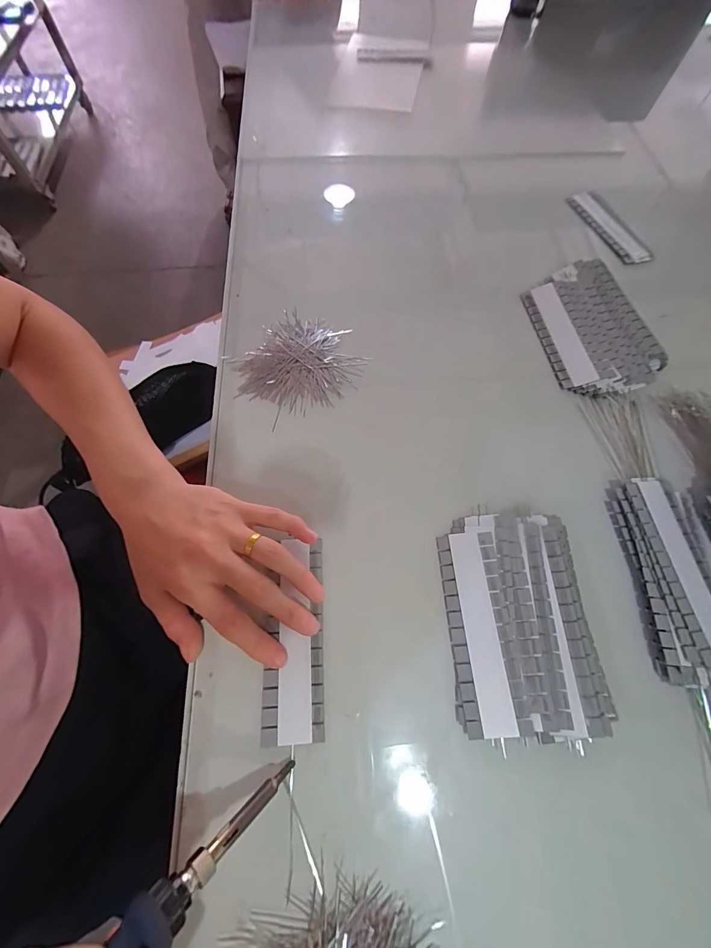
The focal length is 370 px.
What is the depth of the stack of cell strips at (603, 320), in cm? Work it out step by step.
Endpoints: (551, 275), (627, 392)
Real size ≈ 13.8 cm
Size in the image = √((627 − 551)² + (392 − 275)²) = 140 px
Distance from the camera = focal length × real size / size in the image = 370 × 13.8 / 140 = 36.5 cm
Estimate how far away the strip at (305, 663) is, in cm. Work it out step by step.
Endpoints: (293, 540), (291, 746)
Real size ≈ 13.9 cm
Size in the image = √((293 − 291)² + (746 − 540)²) = 206 px
Distance from the camera = focal length × real size / size in the image = 370 × 13.9 / 206 = 25.0 cm
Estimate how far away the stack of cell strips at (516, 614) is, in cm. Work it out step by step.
Endpoints: (513, 510), (539, 743)
Real size ≈ 15.8 cm
Size in the image = √((539 − 513)² + (743 − 510)²) = 234 px
Distance from the camera = focal length × real size / size in the image = 370 × 15.8 / 234 = 25.0 cm
